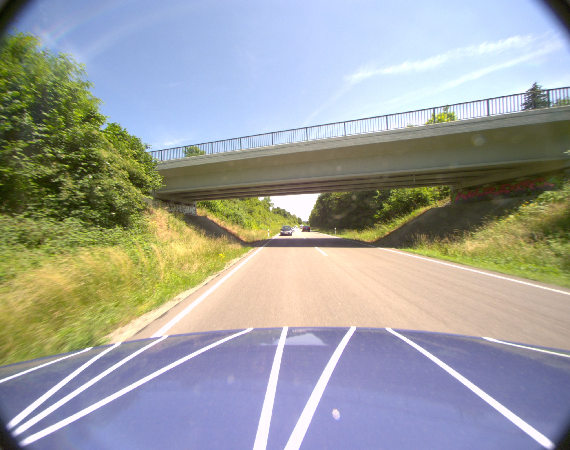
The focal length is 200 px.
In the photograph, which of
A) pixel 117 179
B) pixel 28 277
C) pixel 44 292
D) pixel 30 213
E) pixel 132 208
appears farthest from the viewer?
pixel 132 208

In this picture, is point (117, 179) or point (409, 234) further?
point (409, 234)

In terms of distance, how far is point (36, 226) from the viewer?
692 cm

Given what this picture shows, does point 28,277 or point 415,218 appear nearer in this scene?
point 28,277

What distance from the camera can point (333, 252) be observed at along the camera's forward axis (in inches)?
466

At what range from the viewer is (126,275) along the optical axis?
4566 mm

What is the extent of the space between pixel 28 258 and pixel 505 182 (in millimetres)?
25714

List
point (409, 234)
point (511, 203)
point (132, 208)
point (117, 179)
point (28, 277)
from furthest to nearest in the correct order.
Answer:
point (409, 234) > point (511, 203) > point (132, 208) > point (117, 179) > point (28, 277)

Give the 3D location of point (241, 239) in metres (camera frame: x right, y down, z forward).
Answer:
(-5.68, 1.53, 25.67)

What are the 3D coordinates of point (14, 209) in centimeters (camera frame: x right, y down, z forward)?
(-947, -63, 698)

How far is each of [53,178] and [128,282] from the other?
6552 millimetres

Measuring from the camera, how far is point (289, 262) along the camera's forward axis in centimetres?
890

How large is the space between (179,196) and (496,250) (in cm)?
2331

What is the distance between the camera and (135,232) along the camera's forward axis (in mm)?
10527

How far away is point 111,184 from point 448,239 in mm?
18939

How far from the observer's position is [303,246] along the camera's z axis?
14.9 m

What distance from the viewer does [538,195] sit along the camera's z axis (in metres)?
12.2

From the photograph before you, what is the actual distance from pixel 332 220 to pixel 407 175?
3965 centimetres

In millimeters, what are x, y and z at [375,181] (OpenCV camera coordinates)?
(6872, -3560, 15485)

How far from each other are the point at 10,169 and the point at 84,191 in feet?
7.22

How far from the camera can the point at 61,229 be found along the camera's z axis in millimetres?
7080

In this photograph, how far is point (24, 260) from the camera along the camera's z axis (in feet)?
17.2

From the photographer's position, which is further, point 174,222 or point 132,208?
point 174,222
